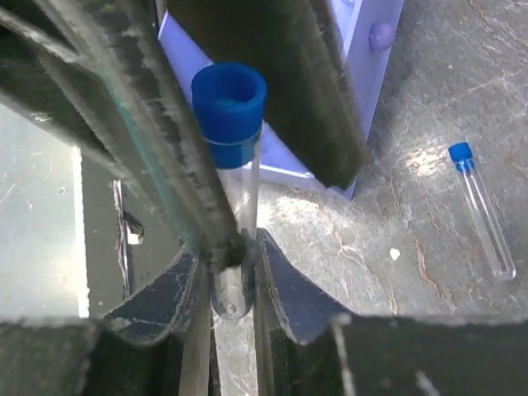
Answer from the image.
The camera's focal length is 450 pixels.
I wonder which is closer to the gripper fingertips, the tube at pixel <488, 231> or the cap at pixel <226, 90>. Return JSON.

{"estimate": "cap"}

